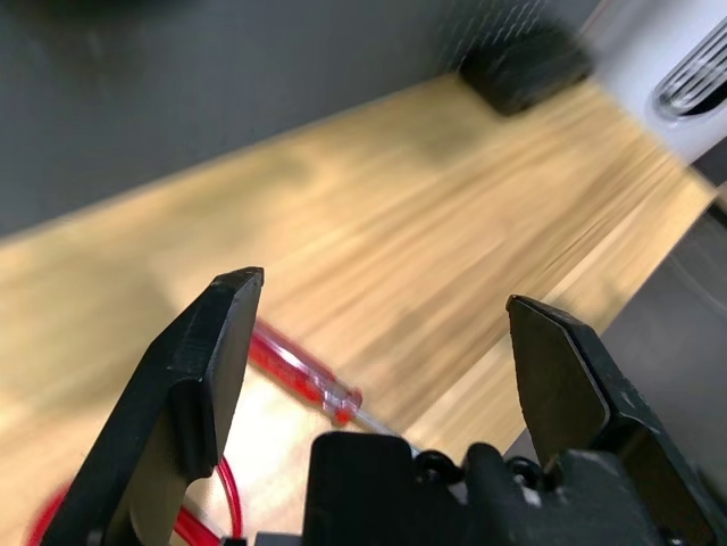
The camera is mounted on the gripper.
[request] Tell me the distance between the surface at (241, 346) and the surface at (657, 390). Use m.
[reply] 1.293 metres
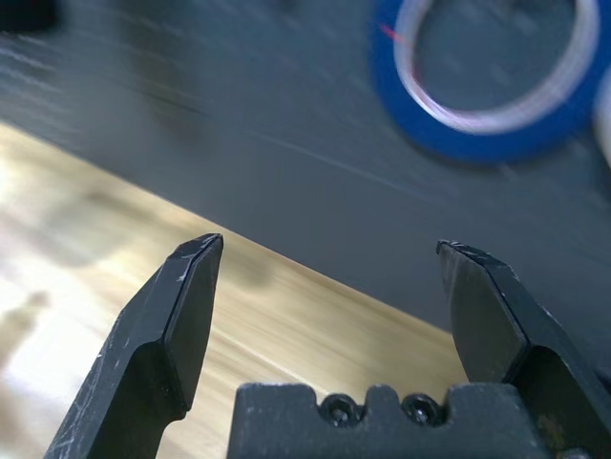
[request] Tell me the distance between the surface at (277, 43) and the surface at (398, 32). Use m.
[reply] 0.081 metres
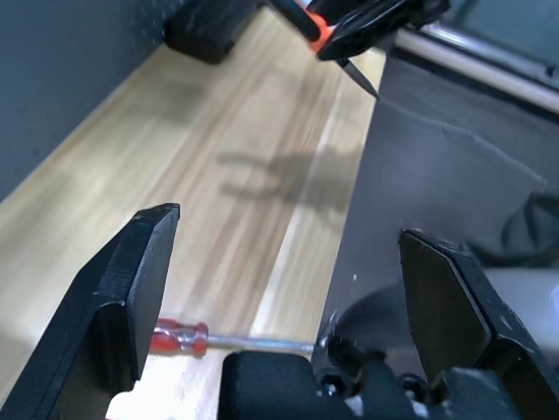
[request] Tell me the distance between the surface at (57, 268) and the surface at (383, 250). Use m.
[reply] 1.018 metres
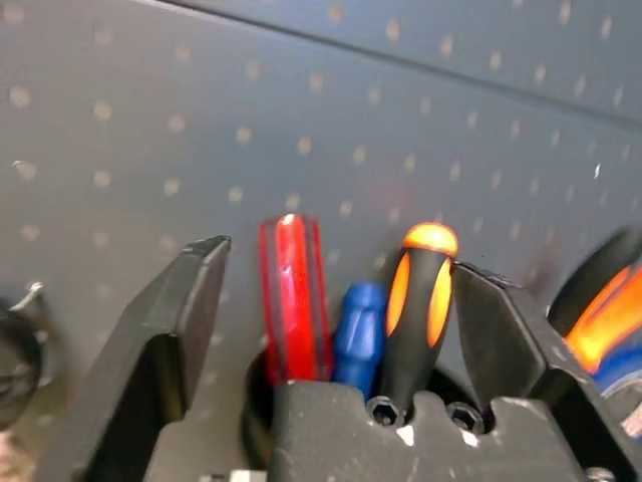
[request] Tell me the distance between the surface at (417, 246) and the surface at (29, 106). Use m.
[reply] 0.150 metres
